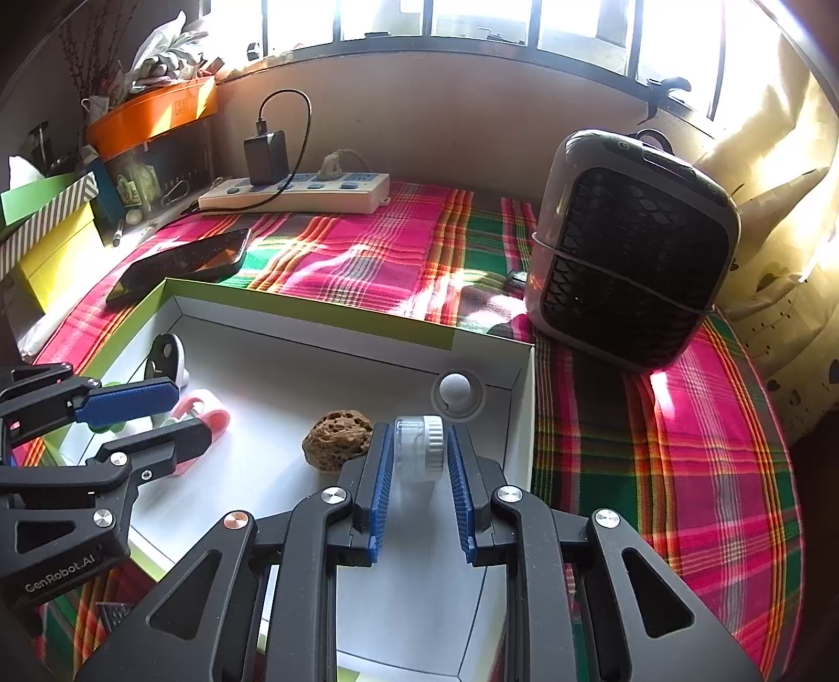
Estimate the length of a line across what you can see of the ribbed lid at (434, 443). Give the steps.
Real size ~ 2.4 cm
Edges: (433, 415), (436, 477)
Size in the image = sqrt((436 - 433)**2 + (477 - 415)**2) = 62 px
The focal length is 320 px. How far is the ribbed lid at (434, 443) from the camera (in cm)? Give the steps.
Distance = focal length * real size / size in the image = 320 * 2.4 / 62 = 12.4 cm
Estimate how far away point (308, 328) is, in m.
0.169
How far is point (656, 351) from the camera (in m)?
0.150
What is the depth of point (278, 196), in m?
0.311
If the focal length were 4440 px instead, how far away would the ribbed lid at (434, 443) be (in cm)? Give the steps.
Distance = focal length * real size / size in the image = 4440 * 2.4 / 62 = 171.9 cm
